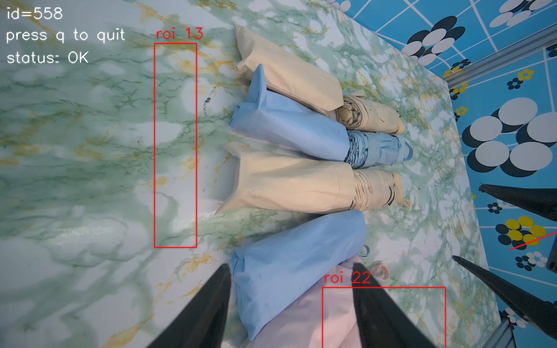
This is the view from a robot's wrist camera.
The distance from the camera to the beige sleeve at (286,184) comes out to 0.21 metres.
